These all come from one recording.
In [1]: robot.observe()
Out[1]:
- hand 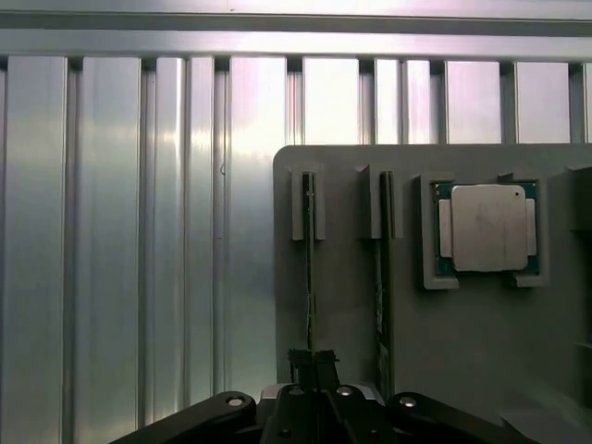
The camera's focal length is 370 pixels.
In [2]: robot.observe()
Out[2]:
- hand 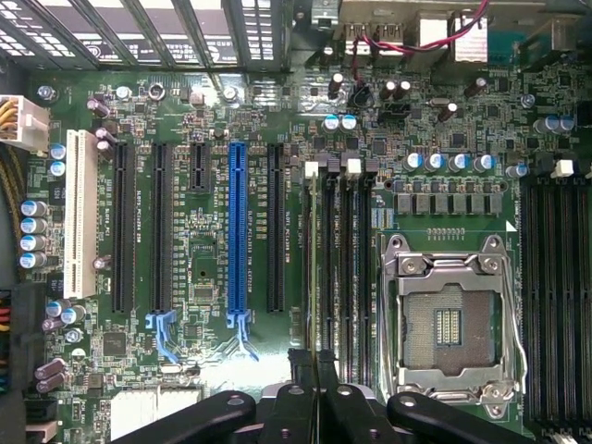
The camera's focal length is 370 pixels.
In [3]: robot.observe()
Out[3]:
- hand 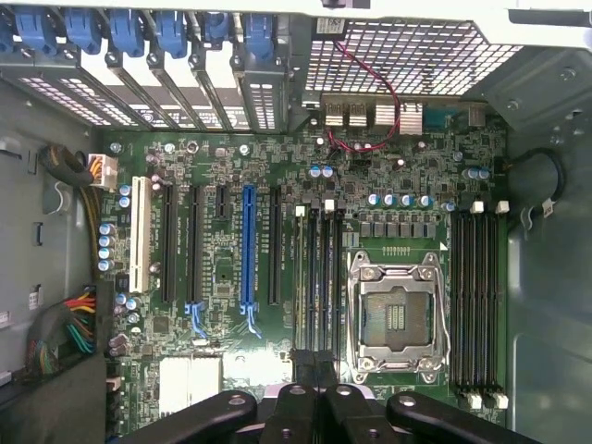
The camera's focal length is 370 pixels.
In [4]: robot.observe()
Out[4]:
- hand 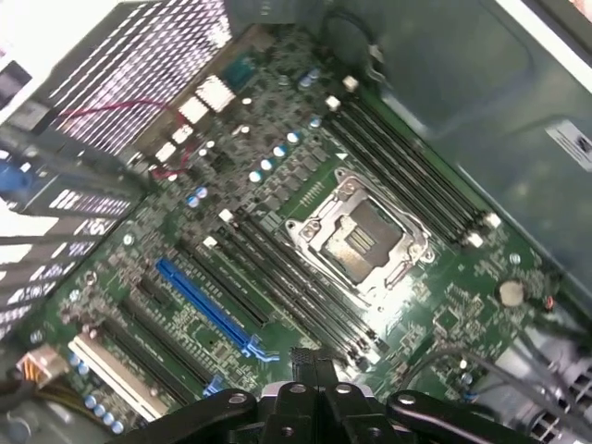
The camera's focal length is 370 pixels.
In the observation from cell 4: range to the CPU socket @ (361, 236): 29 cm
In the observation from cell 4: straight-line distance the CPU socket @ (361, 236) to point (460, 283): 9 cm
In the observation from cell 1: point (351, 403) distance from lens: 10 cm
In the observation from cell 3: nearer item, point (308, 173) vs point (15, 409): point (15, 409)
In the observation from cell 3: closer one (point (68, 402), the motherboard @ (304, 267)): point (68, 402)
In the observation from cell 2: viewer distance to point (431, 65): 20 cm
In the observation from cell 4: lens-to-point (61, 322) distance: 28 cm
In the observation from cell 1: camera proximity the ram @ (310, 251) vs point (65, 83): the ram @ (310, 251)
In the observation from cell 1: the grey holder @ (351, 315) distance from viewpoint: 19 cm
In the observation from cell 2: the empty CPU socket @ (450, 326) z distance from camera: 21 cm
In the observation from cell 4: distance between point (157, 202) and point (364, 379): 21 cm
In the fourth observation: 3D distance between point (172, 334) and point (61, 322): 9 cm
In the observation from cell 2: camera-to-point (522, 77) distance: 22 cm
